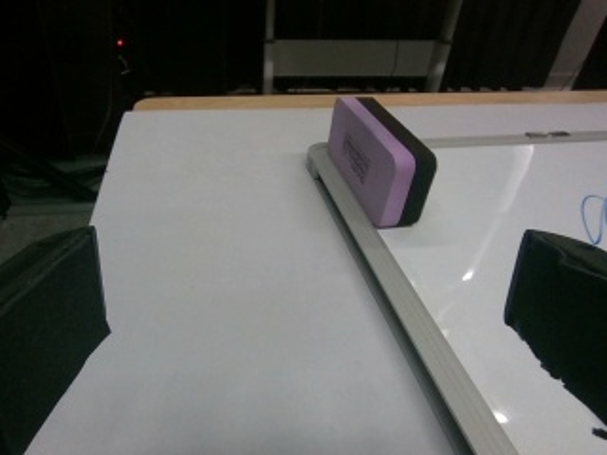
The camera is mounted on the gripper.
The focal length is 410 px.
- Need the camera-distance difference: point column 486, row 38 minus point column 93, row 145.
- 89 cm.
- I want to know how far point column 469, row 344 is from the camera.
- 21 cm.
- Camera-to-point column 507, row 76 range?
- 241 cm.
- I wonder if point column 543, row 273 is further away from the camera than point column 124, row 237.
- No.
